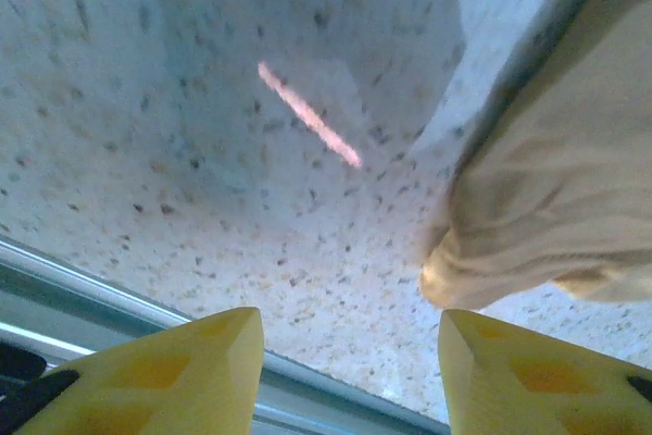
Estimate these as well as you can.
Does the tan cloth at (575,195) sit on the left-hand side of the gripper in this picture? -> No
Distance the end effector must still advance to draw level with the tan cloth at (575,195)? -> 30 millimeters
